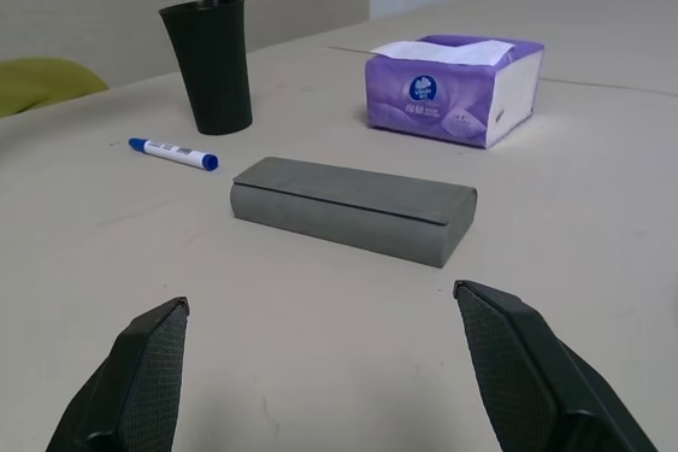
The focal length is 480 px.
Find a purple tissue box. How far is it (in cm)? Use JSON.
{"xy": [459, 103], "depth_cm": 38.4}
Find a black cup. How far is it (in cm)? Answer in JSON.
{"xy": [205, 29], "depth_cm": 43.1}
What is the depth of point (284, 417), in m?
0.202
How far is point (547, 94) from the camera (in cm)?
47.7
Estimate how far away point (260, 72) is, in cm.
70.3
